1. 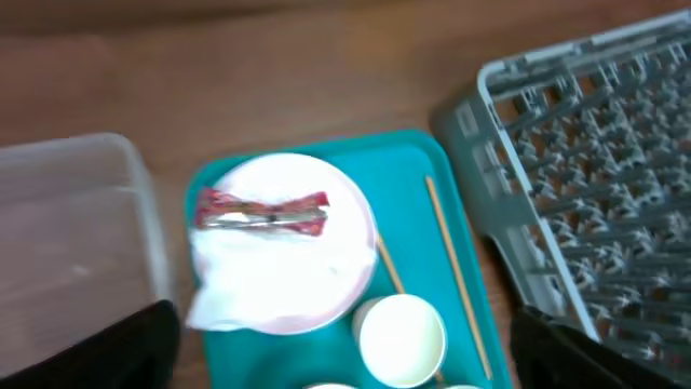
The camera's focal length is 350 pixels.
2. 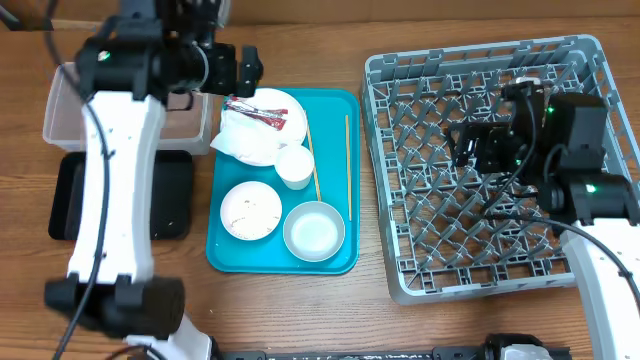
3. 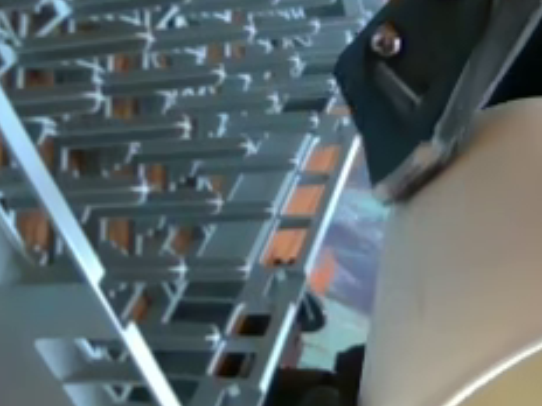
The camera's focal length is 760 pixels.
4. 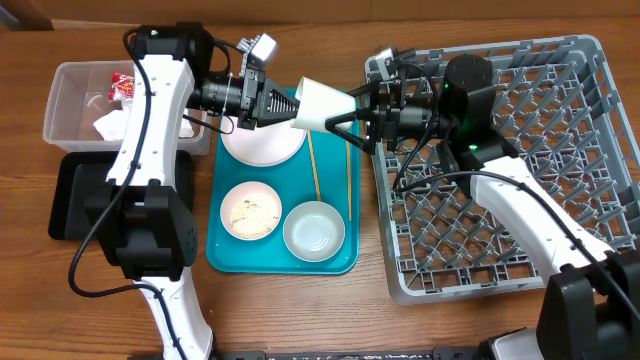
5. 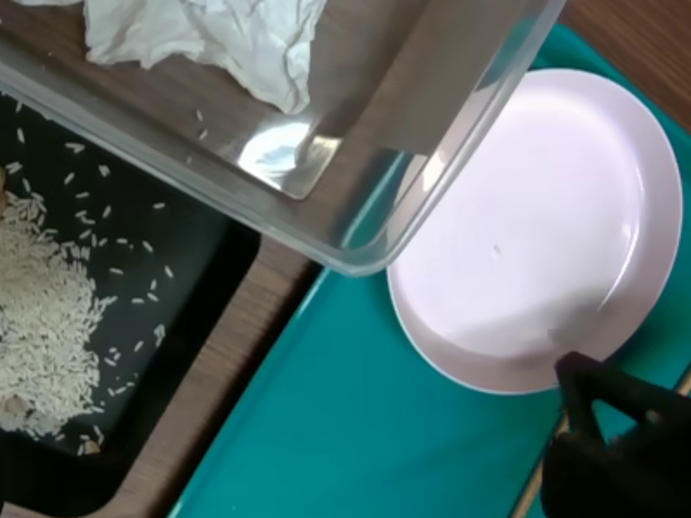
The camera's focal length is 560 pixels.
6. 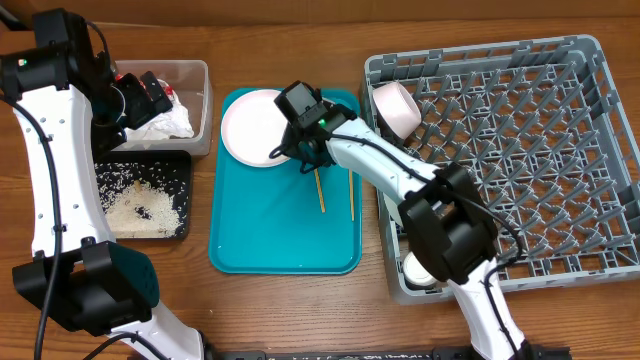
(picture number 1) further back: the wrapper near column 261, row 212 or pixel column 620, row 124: pixel column 620, row 124
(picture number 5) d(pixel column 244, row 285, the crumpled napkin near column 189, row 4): 6 inches
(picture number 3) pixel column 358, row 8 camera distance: 28 inches
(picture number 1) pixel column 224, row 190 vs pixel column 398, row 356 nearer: pixel column 398, row 356
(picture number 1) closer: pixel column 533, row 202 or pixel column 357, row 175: pixel column 533, row 202
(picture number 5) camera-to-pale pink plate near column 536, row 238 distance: 14 inches
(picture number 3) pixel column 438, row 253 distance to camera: 4 inches
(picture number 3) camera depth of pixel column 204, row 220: 18 inches
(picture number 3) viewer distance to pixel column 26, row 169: 11 inches
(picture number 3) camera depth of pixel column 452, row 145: 5 inches
